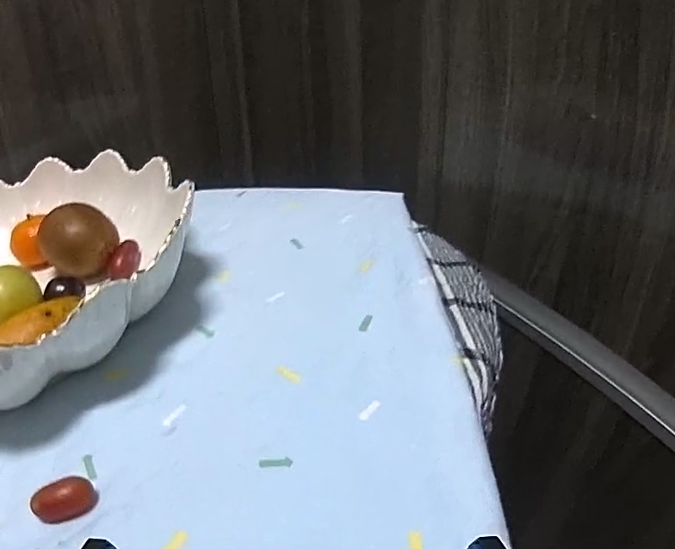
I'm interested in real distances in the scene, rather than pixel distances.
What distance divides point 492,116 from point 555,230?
0.328 ft

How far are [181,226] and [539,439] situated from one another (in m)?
0.358

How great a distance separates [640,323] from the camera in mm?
332

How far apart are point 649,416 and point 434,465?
0.229m

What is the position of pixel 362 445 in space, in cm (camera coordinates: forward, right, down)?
(22.5, 1.1, 7.4)

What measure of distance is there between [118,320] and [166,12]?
1.759 ft

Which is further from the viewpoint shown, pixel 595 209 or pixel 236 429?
pixel 595 209

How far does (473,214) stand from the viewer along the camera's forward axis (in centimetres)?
44.8

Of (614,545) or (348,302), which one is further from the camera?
(614,545)

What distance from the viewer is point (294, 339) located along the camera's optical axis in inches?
11.60

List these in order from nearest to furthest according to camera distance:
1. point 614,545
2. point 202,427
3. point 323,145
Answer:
point 202,427
point 614,545
point 323,145

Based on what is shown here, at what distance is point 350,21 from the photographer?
1.616ft

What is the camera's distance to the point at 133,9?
588mm

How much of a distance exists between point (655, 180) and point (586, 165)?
5.4 cm

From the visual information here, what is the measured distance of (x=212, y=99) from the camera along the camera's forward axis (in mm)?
708

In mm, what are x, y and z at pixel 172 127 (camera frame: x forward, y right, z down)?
(691, -218, -211)

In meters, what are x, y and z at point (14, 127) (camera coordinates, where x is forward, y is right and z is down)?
(0.558, -0.387, -0.207)

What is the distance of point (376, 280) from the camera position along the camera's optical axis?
34.0cm

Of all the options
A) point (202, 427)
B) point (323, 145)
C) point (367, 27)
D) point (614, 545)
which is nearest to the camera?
point (202, 427)

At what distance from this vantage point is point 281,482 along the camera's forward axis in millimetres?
209

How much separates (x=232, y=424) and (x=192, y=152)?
56.7cm

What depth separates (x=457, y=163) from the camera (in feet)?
1.458
